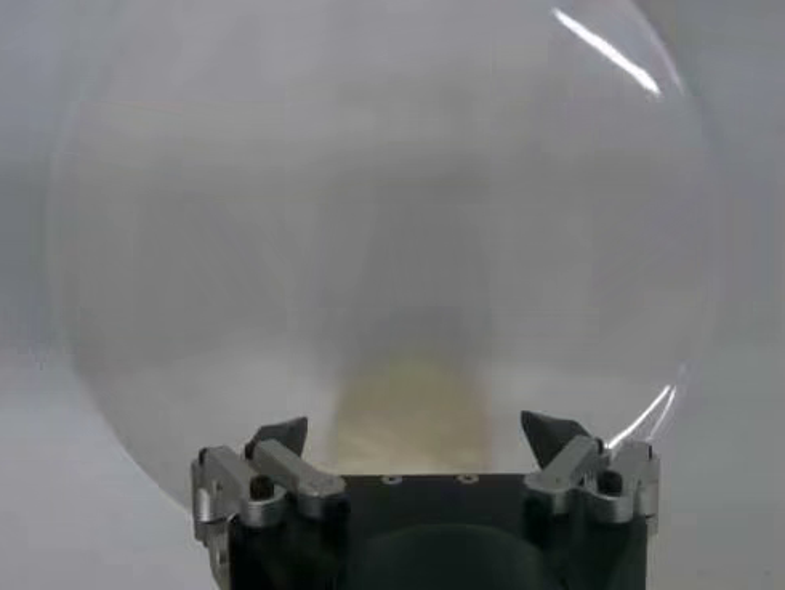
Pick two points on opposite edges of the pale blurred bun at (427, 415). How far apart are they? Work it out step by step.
True size ≈ 7.7 cm
Edge pixels: (337, 415), (486, 415)
Size in pixels = 486 - 337 = 149 px
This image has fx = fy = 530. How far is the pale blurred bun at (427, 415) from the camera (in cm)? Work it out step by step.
Depth = focal length * true size / size in pixels = 530 * 7.7 / 149 = 27.4 cm
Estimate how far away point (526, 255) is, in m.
0.27
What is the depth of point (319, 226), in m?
0.26
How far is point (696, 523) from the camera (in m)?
0.30
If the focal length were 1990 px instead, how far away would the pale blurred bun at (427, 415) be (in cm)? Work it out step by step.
Depth = focal length * true size / size in pixels = 1990 * 7.7 / 149 = 102.8 cm
